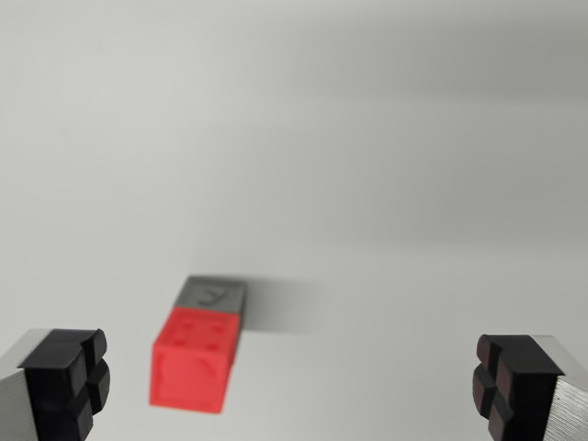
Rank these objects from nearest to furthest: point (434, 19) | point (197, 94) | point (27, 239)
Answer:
point (434, 19)
point (197, 94)
point (27, 239)

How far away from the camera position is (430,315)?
43.9 cm

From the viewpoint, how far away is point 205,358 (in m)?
0.336

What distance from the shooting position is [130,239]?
1.380 feet

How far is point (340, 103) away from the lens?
0.374m

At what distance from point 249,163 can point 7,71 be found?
20.3 cm

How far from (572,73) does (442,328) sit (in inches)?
9.58

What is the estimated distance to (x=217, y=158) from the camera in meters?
0.393

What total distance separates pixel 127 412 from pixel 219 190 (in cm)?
26.7

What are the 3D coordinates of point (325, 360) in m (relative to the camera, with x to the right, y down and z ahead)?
(0.024, 0.137, 0.460)

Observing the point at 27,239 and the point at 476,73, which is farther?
the point at 27,239

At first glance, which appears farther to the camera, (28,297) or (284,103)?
(28,297)

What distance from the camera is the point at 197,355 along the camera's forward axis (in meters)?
0.335

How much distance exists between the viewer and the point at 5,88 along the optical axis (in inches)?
14.82

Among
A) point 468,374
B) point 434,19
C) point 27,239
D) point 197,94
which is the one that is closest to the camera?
point 434,19

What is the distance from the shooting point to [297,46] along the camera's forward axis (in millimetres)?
360

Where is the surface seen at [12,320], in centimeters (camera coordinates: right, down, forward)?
(-27.9, 9.5, 45.3)

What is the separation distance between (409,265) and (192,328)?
0.197 meters

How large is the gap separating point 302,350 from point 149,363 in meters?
0.154

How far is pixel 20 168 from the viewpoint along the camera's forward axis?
40.0 cm

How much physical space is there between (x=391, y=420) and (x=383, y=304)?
0.447 feet

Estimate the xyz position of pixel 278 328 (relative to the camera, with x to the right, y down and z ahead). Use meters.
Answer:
(-0.022, 0.103, 0.449)

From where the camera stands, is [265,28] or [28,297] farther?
[28,297]
